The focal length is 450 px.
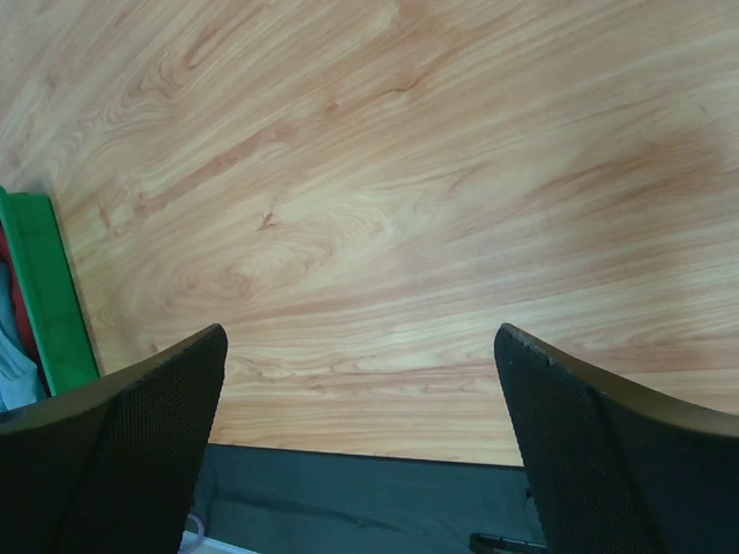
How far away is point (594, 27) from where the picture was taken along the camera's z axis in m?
0.211

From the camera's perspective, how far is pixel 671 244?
21.1 centimetres

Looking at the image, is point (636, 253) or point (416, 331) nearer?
point (636, 253)

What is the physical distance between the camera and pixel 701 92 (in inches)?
7.61

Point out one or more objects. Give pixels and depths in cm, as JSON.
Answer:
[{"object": "bin", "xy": [44, 294], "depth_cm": 58.3}]

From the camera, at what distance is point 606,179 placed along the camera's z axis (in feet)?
0.726

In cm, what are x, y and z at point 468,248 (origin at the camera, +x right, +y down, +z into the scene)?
(6.3, -1.6, 27.2)

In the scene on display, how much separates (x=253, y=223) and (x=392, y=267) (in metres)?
0.139

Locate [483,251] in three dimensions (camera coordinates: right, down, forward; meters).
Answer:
(0.071, -0.014, 0.267)

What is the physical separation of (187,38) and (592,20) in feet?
1.059

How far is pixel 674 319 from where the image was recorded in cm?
21.6

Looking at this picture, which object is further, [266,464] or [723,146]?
[266,464]

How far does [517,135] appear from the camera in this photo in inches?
9.51

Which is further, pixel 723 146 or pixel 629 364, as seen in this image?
pixel 629 364

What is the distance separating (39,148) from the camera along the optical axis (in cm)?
59.8

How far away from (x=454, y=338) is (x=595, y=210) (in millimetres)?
114

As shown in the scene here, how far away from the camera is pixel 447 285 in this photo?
0.285 m

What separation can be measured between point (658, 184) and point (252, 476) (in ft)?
1.417
